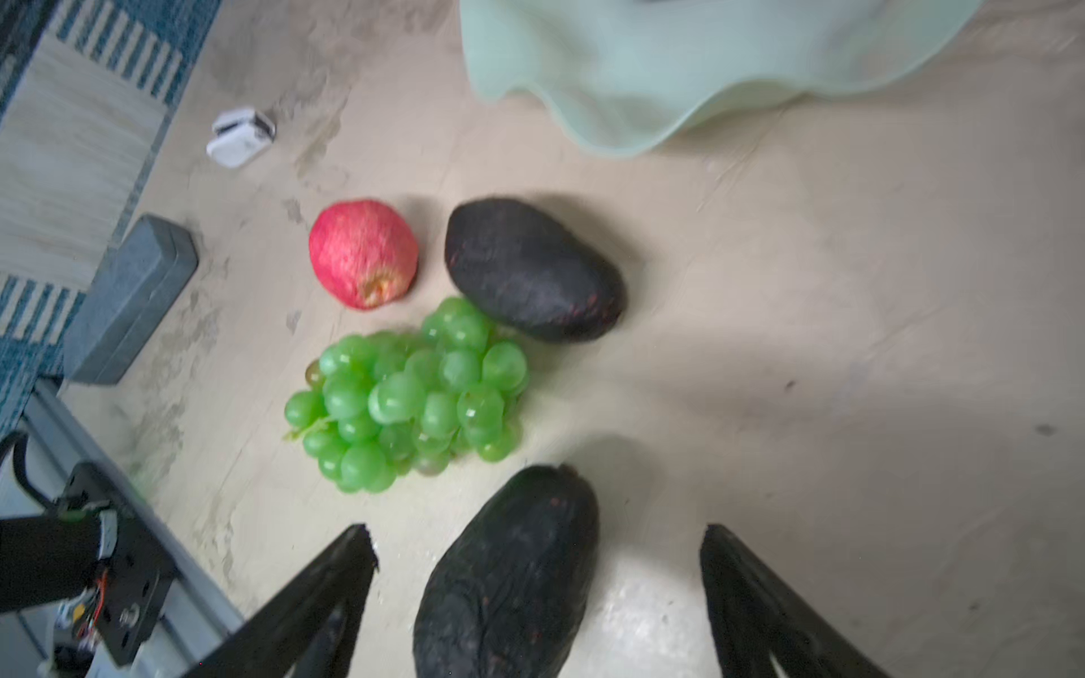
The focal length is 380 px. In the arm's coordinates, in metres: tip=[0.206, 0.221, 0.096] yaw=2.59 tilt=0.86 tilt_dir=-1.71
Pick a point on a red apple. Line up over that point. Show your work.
Red apple: pixel (363, 246)
Where the gripper would land: (589, 523)
Error right in the picture: about -0.114 m
Error up in the picture: about 0.122 m
Picture right, in the arm's axes = (cos(yaw), sin(yaw)) = (cos(2.59), sin(2.59)) = (-0.852, 0.524)
Picture up, in the arm's axes = (-sin(yaw), cos(yaw)) = (-0.524, -0.852)
Move = error right * picture right + error up * picture up = -0.114 * (-0.852, 0.524) + 0.122 * (-0.524, -0.852) = (0.033, -0.164) m
Target = tip + move = (0.206, 0.221) + (0.033, -0.164) = (0.239, 0.057) m
Distance to move = sqrt(0.033^2 + (-0.164)^2) = 0.167 m
Lined up before moving (within 0.02 m)? 0.167 >= 0.02, so no
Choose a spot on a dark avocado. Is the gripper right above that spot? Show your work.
Dark avocado: pixel (525, 272)
Where the gripper would land: (589, 523)
Error right in the picture: about -0.018 m
Error up in the picture: about 0.088 m
Picture right, in the arm's axes = (cos(yaw), sin(yaw)) = (cos(2.59), sin(2.59)) = (-0.852, 0.524)
Picture up, in the arm's axes = (-sin(yaw), cos(yaw)) = (-0.524, -0.852)
Move = error right * picture right + error up * picture up = -0.018 * (-0.852, 0.524) + 0.088 * (-0.524, -0.852) = (-0.031, -0.084) m
Target = tip + move = (0.206, 0.221) + (-0.031, -0.084) = (0.175, 0.137) m
Distance to move = sqrt((-0.031)^2 + (-0.084)^2) = 0.090 m
Lined up (within 0.02 m)? 0.090 >= 0.02, so no
